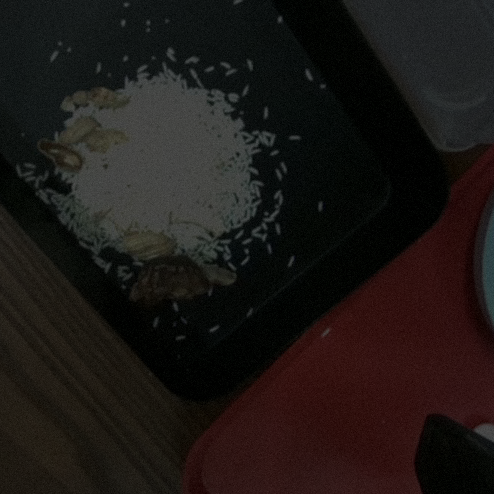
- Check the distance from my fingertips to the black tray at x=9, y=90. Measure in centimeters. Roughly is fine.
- 22 cm
